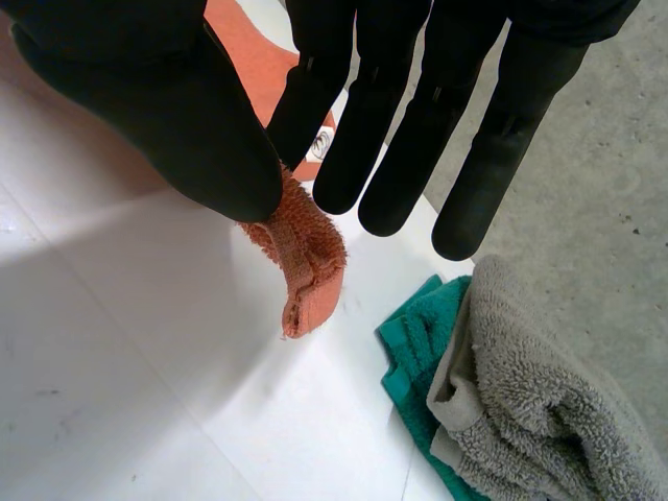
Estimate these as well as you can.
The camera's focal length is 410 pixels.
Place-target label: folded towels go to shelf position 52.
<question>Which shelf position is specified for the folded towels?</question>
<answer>Position 52</answer>
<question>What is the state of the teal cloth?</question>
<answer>The teal cloth is folded.</answer>
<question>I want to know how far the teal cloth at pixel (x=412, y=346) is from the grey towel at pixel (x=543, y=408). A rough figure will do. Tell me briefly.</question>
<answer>~0.10 m</answer>
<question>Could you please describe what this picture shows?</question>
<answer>A black robotic hand holds a piece of orange-red terry fabric above a white surface, with a teal cloth and a grey towel lying nearby.</answer>
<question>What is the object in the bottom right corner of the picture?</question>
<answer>A grey towel</answer>
